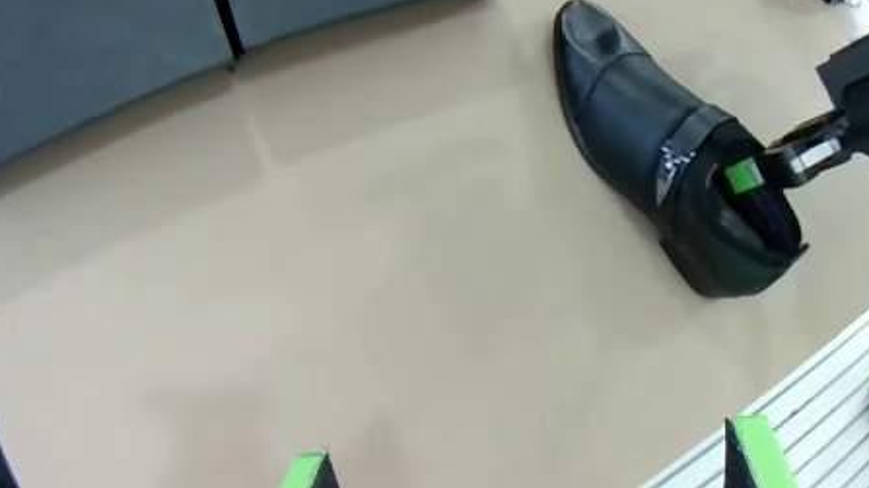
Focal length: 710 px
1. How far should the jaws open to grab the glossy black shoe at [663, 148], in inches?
about 3.9 in
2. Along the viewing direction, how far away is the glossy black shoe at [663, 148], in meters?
about 0.501 m
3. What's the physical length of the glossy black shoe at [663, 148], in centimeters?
about 26.4 cm
